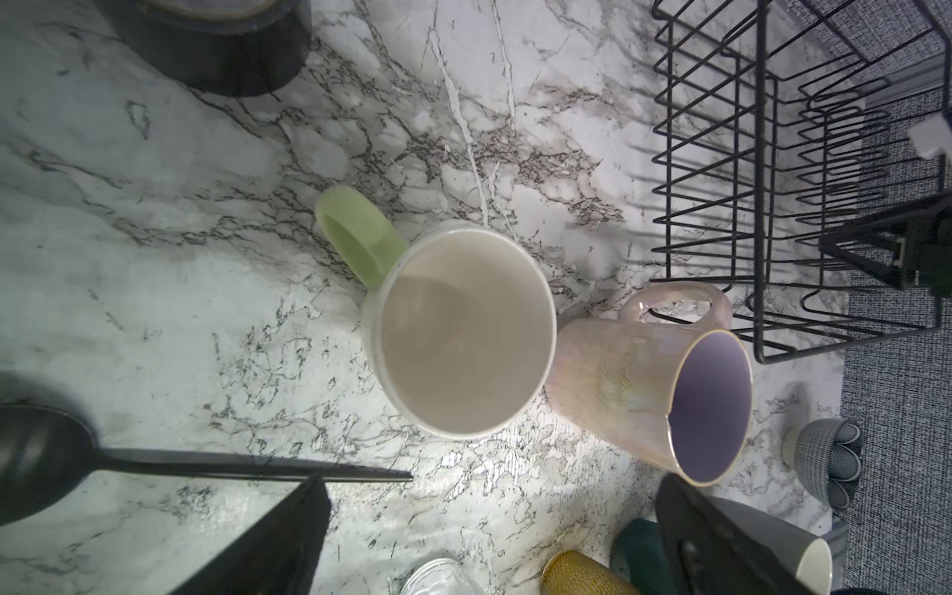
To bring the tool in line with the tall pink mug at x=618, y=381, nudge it right.
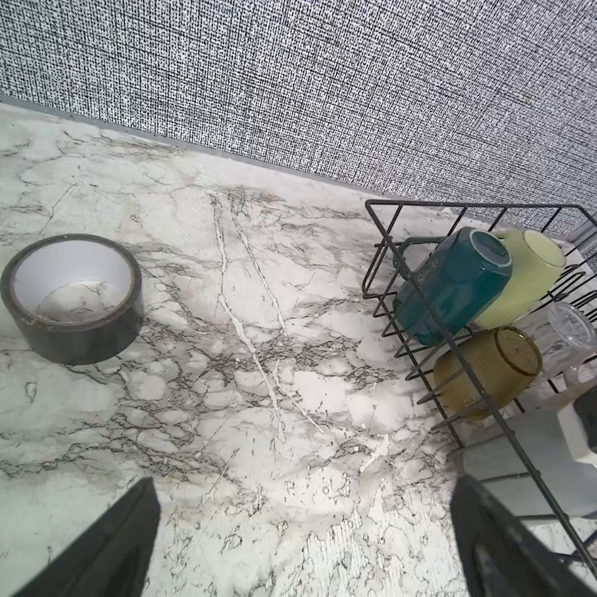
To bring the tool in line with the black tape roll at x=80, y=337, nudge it left.
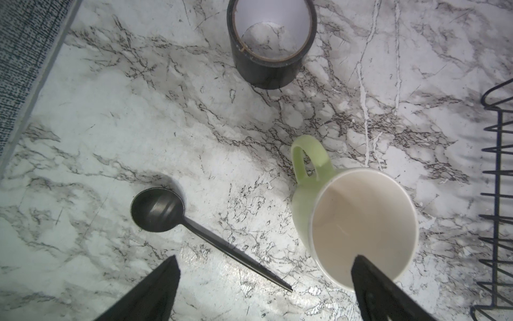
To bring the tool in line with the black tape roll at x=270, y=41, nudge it right.
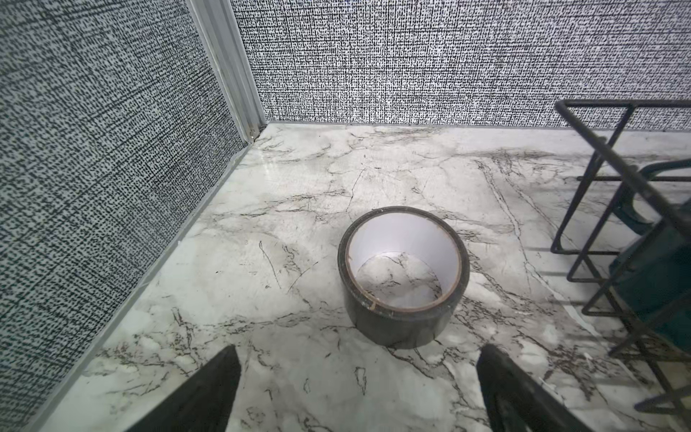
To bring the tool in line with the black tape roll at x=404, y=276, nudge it right.
